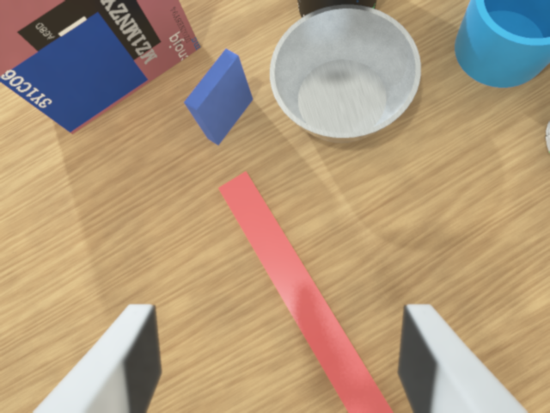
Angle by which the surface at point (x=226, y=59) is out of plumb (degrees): 89
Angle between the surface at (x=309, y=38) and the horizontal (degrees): 72
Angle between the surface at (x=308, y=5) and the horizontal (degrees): 88
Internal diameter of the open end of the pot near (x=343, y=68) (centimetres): 9.7
